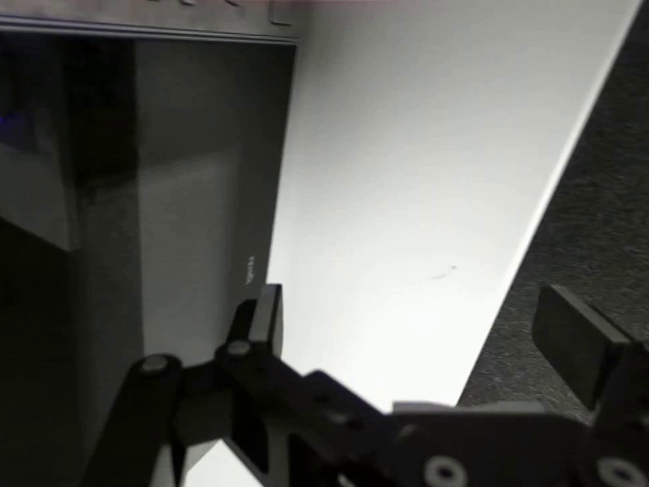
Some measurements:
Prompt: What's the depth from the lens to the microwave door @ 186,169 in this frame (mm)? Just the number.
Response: 302

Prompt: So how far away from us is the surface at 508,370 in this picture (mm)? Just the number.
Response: 1292

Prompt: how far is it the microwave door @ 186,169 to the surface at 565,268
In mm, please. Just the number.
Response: 1064

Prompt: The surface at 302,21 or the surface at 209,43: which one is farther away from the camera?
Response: surface at 302,21

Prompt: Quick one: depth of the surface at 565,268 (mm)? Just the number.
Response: 1146

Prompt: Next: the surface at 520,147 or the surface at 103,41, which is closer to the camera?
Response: surface at 103,41

